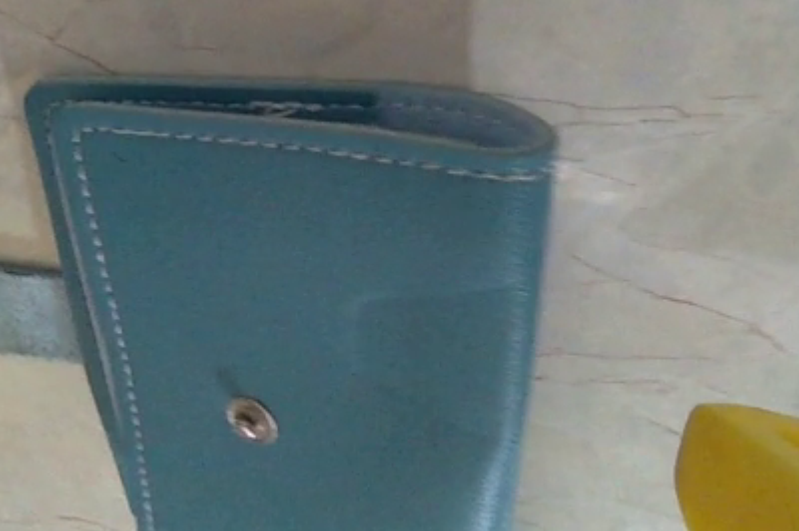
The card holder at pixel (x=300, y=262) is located 2.5 cm from the end effector's fingertips.
